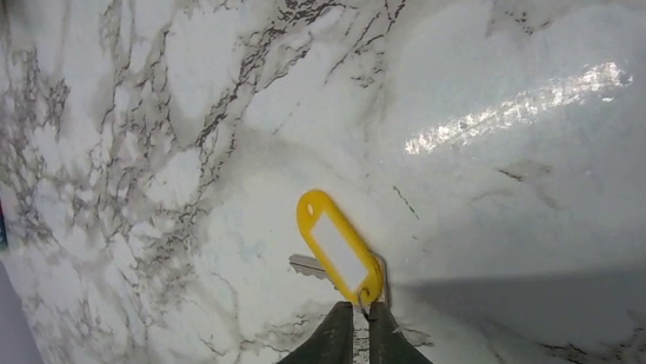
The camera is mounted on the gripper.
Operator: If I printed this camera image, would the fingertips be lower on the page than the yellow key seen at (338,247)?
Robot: yes
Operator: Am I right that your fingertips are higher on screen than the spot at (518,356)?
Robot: yes
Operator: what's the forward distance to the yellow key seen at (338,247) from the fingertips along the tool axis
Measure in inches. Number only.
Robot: 1.1
